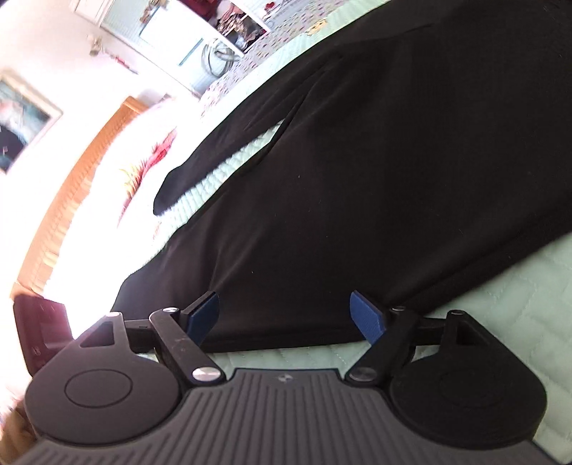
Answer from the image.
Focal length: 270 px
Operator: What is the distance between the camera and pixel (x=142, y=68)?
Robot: I'd estimate 1954 millimeters.
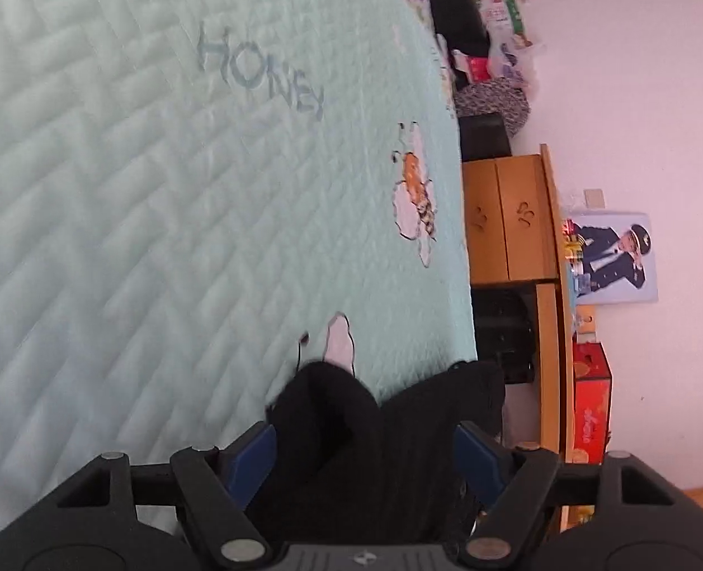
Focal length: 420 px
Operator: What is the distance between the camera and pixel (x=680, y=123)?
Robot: I'd estimate 1388 millimeters.
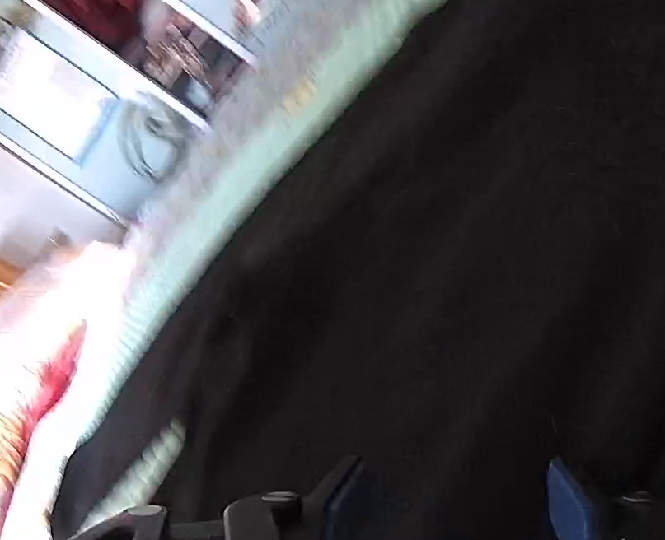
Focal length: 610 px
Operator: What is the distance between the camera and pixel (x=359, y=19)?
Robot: I'd estimate 758 millimeters.
